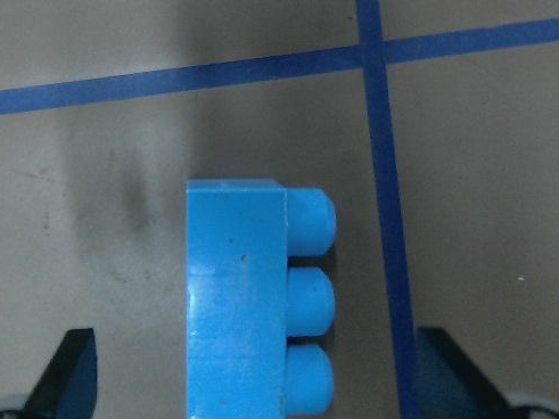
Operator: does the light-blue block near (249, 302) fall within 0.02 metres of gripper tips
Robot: no
